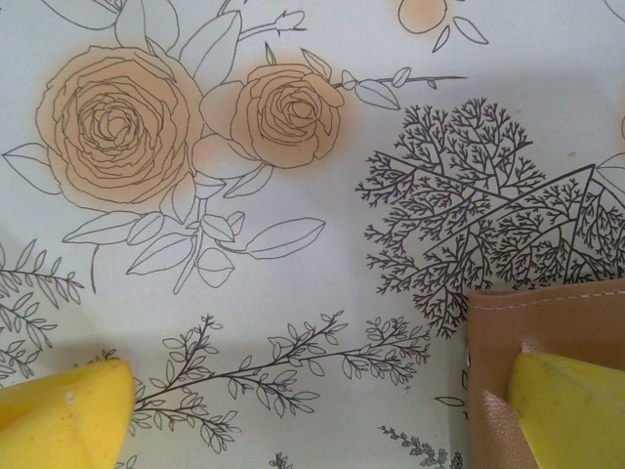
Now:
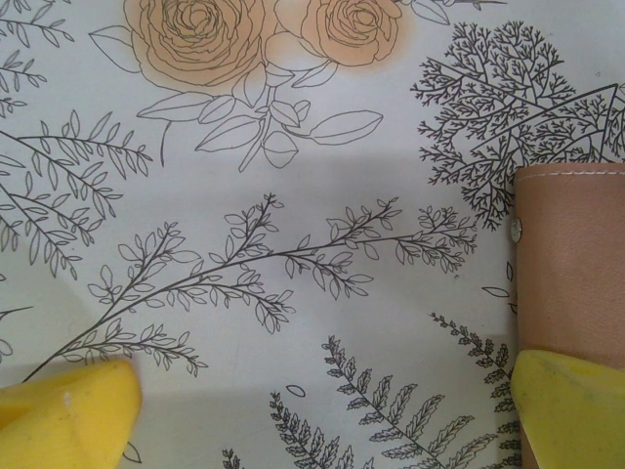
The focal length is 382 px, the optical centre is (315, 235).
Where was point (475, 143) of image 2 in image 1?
[428, 244]
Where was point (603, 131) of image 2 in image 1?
[575, 220]
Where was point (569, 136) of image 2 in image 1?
[536, 229]
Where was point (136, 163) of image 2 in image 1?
[67, 291]
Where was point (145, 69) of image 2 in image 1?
[65, 190]
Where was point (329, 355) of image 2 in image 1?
[276, 468]
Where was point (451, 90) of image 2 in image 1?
[402, 186]
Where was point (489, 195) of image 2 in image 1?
[444, 301]
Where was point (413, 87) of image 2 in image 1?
[359, 187]
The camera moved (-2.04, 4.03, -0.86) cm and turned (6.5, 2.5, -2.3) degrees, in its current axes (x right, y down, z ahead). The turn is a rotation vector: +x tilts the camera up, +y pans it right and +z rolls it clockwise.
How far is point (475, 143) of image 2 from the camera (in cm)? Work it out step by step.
Match in image 1: (428, 244)
Lens distortion: small
With the camera's turn undone = (428, 244) rotated by (-6.5, -2.5, 2.3) degrees = (410, 292)
Disparity in y = 292 - 143 = 149 px
Pixels from centre = 292 - 235 = 57 px
Depth = (focal length * move down - pixels from centre * move ahead) / disparity = (382 * 4.03 - 57 * (-0.86)) / 149 = (1539.46 - (-49.02)) / 149 = 1588.48 / 149 = 10.7 cm
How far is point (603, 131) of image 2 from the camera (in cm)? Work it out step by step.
Match in image 1: (575, 220)
Lens distortion: small
With the camera's turn undone = (575, 220) rotated by (-6.5, -2.5, 2.3) degrees = (552, 273)
Disparity in y = 273 - 131 = 142 px
Pixels from centre = 273 - 235 = 38 px
Depth = (focal length * move down - pixels from centre * move ahead) / disparity = (382 * 4.03 - 38 * (-0.86)) / 142 = (1539.46 - (-32.68)) / 142 = 1572.14 / 142 = 11.1 cm
